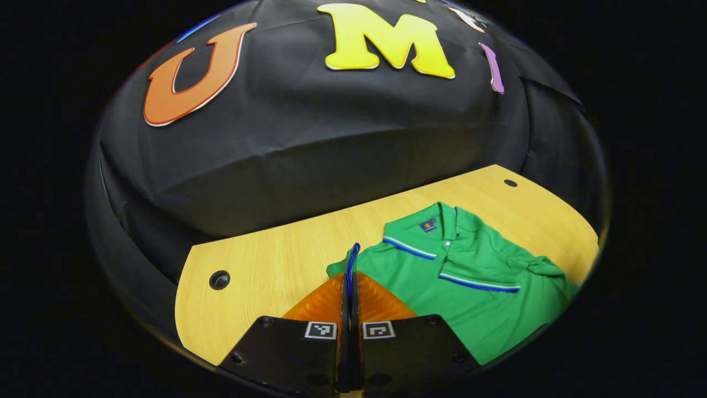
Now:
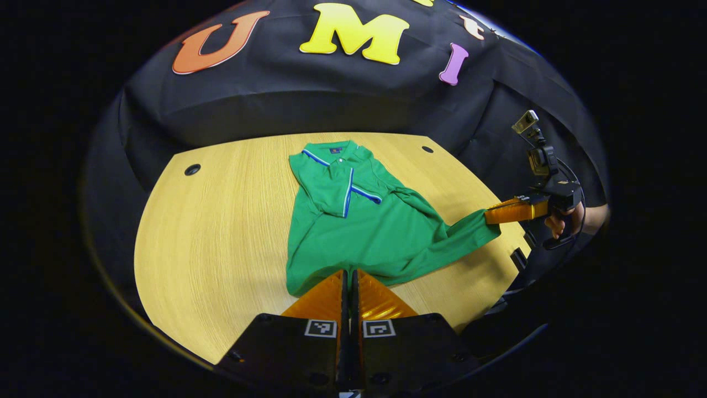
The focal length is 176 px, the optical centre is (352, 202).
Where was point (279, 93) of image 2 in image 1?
[317, 144]
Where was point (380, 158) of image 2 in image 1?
[484, 218]
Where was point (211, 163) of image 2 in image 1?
[245, 270]
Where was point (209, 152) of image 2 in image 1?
[236, 248]
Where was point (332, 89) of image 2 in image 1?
[394, 126]
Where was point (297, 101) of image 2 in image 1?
[349, 153]
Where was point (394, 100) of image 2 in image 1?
[464, 128]
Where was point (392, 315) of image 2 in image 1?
on the gripper
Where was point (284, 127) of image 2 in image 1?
[338, 196]
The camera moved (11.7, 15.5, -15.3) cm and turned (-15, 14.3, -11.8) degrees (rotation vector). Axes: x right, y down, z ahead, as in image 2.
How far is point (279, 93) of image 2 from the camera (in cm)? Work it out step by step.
In image 1: (317, 144)
Lens distortion: too large to triangulate
Estimated depth ≈ 40.3 cm
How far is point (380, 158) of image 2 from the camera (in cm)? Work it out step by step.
In image 1: (484, 218)
Lens distortion: too large to triangulate
Estimated depth ≈ 51.2 cm
